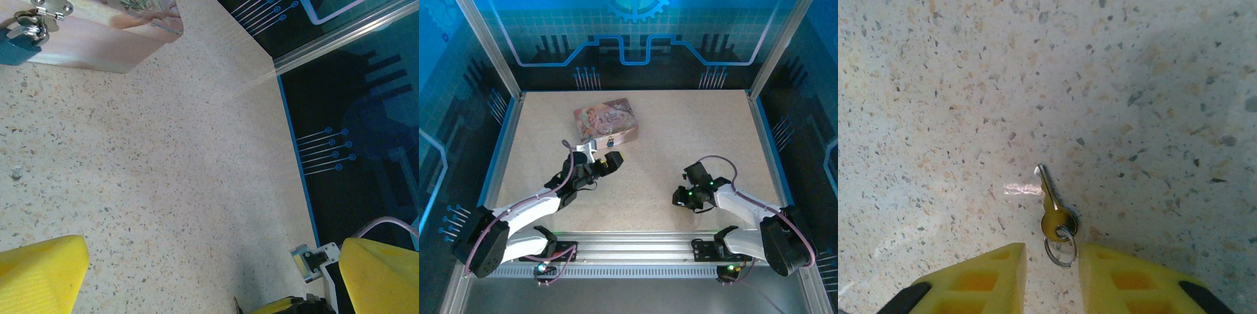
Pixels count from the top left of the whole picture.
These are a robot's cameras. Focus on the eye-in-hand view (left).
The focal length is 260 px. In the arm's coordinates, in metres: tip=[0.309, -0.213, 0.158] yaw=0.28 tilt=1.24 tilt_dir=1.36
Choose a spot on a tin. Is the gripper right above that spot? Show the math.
Tin: pixel (98, 49)
Spot straight below the gripper: (39, 269)
Error right in the image ≈ -0.024 m, ignoring height (the point only appears right of the landing spot because of the viewpoint)
Error up in the image ≈ 0.166 m
Image right, in the arm's axes = (cos(yaw), sin(yaw)) = (cos(0.28), sin(0.28)) = (0.961, 0.276)
Image up, in the arm's axes = (-sin(yaw), cos(yaw)) = (-0.276, 0.961)
Move = error right · image right + error up · image up = -0.024 · (0.961, 0.276) + 0.166 · (-0.276, 0.961) = (-0.069, 0.153) m
New position = tip + move = (0.309, -0.213) + (-0.069, 0.153) = (0.240, -0.060) m
Distance to move = √((-0.069)² + 0.153²) = 0.168 m
Lined up (within 0.02 m)? 0.168 ≥ 0.02, so no
